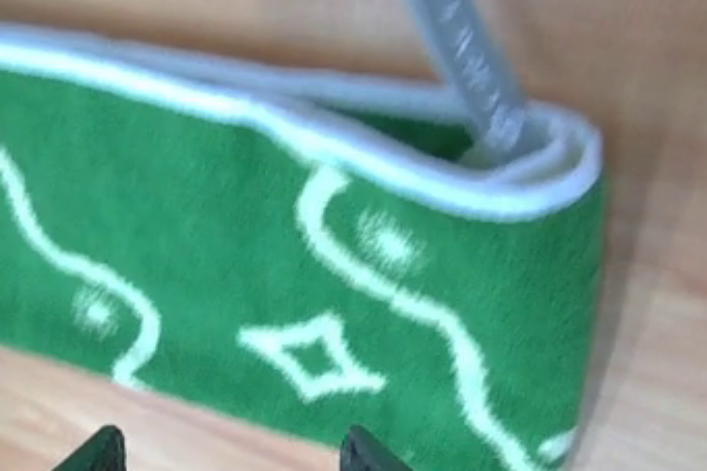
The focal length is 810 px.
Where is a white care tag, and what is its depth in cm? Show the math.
Pixel: (463, 48)
Opposite edges: (425, 39), (479, 13)
Apparent size = √((479 - 425)² + (39 - 13)²) = 60 px
Physical size ≈ 1.2 cm
Depth = focal length × physical size / apparent size = 810 × 1.2 / 60 = 16.2 cm
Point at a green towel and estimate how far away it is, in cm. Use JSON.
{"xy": [264, 245], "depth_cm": 22.0}
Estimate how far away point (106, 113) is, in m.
0.215
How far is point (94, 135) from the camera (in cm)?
22.3
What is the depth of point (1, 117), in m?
0.240
